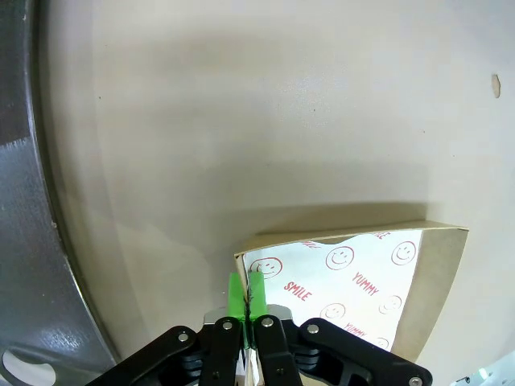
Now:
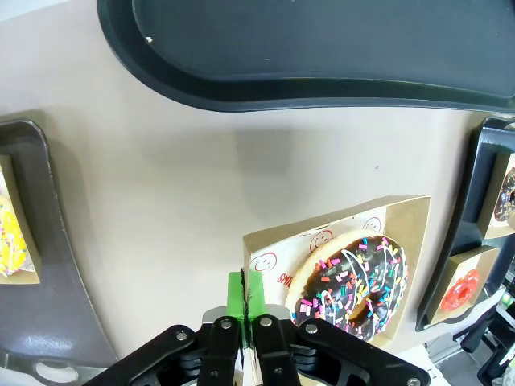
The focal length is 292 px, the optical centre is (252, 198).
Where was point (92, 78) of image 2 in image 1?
out of view
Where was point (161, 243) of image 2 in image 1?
[238, 76]
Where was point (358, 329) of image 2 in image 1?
out of view
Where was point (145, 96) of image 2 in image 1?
out of view
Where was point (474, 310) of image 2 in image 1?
out of view
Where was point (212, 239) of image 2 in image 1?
[348, 79]
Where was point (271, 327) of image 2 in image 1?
on the gripper
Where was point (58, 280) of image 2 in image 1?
[15, 174]
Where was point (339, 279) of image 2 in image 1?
out of view
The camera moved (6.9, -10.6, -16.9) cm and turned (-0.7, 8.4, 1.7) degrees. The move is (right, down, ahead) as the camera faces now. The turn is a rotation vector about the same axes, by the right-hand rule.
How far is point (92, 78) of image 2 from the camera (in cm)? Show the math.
Match in image 1: out of view, so can't triangulate
Estimated depth ≈ 22.0 cm
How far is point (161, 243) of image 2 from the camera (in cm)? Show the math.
Match in image 1: (238, 76)
Lens distortion: too large to triangulate
Estimated depth ≈ 29.6 cm
